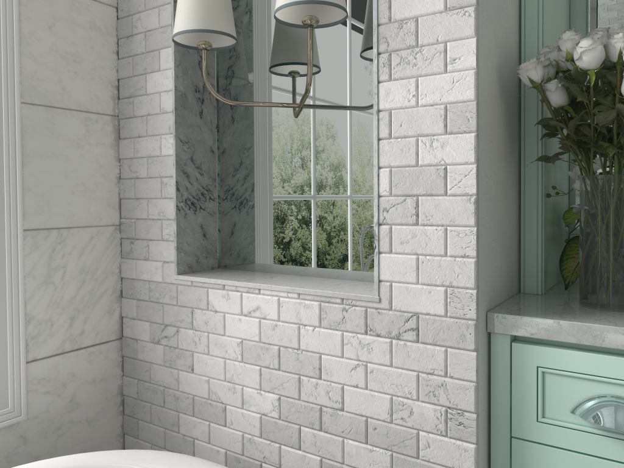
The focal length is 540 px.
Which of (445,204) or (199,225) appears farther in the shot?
(199,225)

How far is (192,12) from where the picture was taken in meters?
1.45

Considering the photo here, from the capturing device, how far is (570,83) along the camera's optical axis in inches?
46.7

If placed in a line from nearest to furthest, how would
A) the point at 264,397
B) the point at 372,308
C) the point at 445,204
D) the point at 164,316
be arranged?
the point at 445,204 < the point at 372,308 < the point at 264,397 < the point at 164,316

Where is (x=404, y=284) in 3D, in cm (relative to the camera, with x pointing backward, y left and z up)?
(-124, -21, -17)

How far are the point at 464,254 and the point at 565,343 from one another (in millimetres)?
290

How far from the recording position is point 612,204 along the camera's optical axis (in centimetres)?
120

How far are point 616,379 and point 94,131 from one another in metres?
1.59

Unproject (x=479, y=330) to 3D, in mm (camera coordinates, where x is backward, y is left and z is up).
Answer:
(-1169, -362, -258)

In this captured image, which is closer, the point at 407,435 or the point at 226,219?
the point at 407,435

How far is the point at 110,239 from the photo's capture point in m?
1.80

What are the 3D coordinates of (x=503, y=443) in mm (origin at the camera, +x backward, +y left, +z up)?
(-1205, -428, -518)

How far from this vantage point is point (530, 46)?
4.64ft

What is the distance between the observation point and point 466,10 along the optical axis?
3.77ft

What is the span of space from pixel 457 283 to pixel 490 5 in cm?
63

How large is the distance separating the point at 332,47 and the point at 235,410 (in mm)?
1078

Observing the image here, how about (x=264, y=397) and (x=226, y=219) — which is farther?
(x=226, y=219)

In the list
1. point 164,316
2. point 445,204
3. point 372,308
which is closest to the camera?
point 445,204

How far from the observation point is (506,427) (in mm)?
1200

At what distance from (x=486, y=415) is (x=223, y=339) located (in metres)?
0.74

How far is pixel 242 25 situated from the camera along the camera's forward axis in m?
1.74

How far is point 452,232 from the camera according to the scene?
3.86 feet

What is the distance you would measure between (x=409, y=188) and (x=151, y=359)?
1.05 meters
